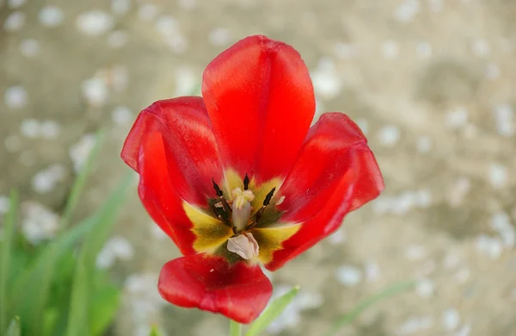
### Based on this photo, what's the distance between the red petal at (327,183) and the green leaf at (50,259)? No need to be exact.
Around 16cm.

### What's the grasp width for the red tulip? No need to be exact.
Around 9cm.

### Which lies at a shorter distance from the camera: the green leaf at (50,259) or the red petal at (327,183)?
The red petal.

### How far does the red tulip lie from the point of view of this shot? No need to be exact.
Around 31cm.

